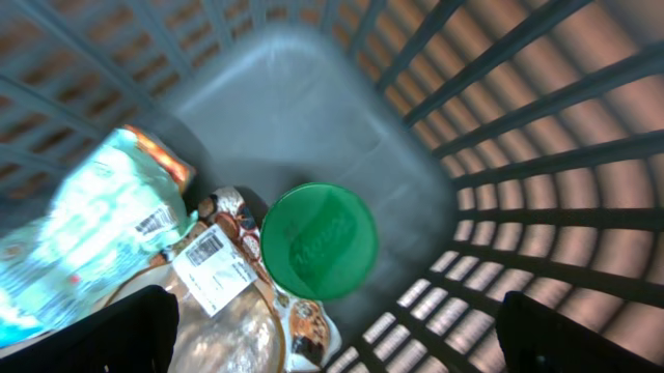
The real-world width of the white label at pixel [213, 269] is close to four centimetres.
